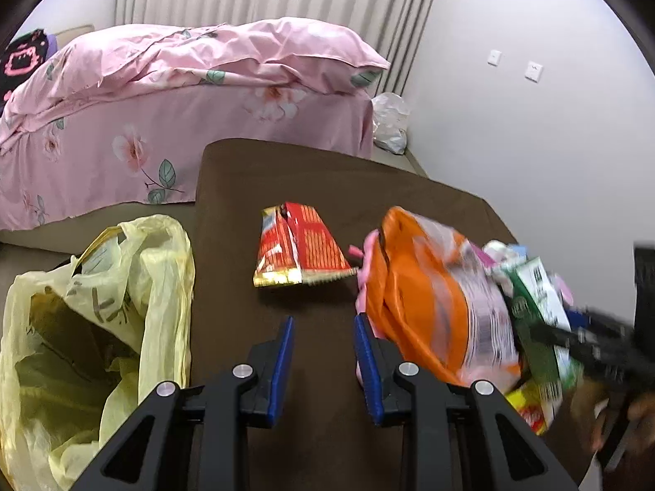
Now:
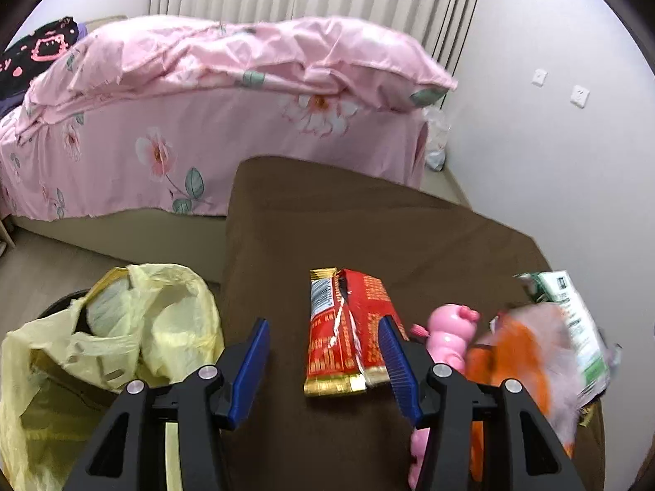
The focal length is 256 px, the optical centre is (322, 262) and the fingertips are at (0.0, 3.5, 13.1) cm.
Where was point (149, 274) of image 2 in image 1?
[136, 225]
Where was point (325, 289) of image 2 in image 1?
[271, 216]
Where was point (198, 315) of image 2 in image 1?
[175, 244]
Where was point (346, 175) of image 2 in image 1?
[300, 148]
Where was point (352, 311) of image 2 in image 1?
[291, 227]
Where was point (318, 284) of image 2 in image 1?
[267, 217]
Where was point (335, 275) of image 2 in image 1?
[279, 207]
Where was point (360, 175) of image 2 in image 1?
[313, 148]
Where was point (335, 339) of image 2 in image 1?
[277, 246]
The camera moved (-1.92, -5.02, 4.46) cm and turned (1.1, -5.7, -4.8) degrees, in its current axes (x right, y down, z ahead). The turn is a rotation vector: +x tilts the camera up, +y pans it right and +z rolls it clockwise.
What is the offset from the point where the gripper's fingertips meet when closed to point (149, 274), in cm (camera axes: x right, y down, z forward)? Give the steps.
In image 1: (136, 225)
Lens distortion: too large to triangulate
Depth ~ 15.2 cm
Right of the camera ~ -12.4 cm
Down from the camera ~ 0.9 cm
From the fingertips = (right, down, depth) - fingertips = (-12.4, 0.9, 15.2) - (0.0, 3.5, 13.1) = (-12.4, -2.6, 2.1) cm
Between the fingers? no
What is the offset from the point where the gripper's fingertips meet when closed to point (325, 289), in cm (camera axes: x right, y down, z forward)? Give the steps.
In image 1: (271, 216)
Lens distortion: small
With the camera's turn undone = (271, 216) rotated by (-1.1, 5.7, 4.8) degrees = (301, 219)
Parallax in y = 219 - 289 = -70 px
Pixels from centre = 219 - 262 = -43 px
Depth = (focal length * move down - pixels from centre * move ahead) / parallax = (256 * (-5.02) - (-43) * 4.46) / (-70) = (-1285.12 - (-191.78)) / (-70) = -1093.34 / (-70) = 15.6 cm
Right of the camera = (x - centre x) * depth / focal length = (325 - 322) * 15.6 / 256 = 0.2 cm
Down from the camera = (y - centre y) * depth / focal length = (289 - 262) * 15.6 / 256 = 1.6 cm
From the fingertips = (right, down, depth) - fingertips = (0.2, 1.6, 15.6) - (0.0, 3.5, 13.1) = (0.2, -1.9, 2.5) cm
Between the fingers? no
